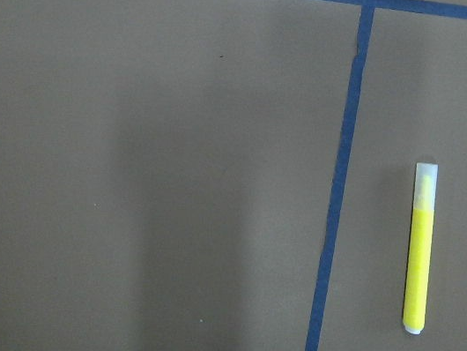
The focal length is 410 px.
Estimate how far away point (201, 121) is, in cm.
33.4
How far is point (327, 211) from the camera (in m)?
0.329
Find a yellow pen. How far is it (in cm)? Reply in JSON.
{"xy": [419, 250], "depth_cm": 32.0}
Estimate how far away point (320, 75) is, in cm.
32.6
